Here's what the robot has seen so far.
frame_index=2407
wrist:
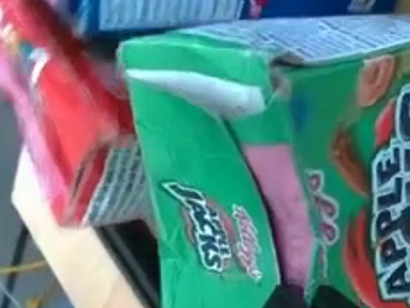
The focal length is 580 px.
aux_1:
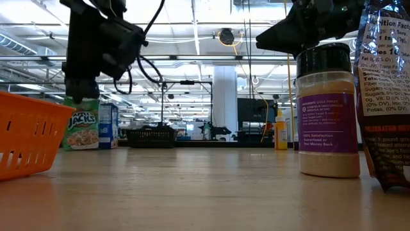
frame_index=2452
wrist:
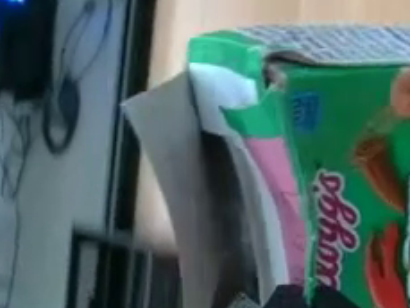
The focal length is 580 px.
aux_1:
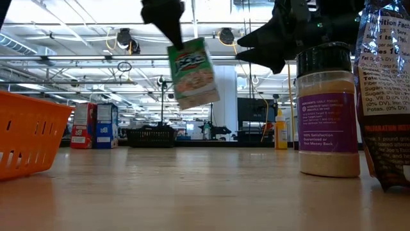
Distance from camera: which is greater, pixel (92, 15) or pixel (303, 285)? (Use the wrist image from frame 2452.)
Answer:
Pixel (92, 15)
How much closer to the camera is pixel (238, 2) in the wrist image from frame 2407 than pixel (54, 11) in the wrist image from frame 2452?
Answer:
235.4 cm
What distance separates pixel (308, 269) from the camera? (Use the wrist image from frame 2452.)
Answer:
10.9 cm
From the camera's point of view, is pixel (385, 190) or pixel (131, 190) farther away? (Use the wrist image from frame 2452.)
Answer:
Pixel (131, 190)
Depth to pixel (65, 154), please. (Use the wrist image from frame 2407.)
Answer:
15.2 cm
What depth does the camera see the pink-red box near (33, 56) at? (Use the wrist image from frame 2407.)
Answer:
15.5 cm
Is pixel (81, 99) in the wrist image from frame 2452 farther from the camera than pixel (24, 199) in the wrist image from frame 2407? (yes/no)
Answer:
Yes
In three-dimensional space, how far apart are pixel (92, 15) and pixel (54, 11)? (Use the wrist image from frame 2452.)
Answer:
33.4 cm
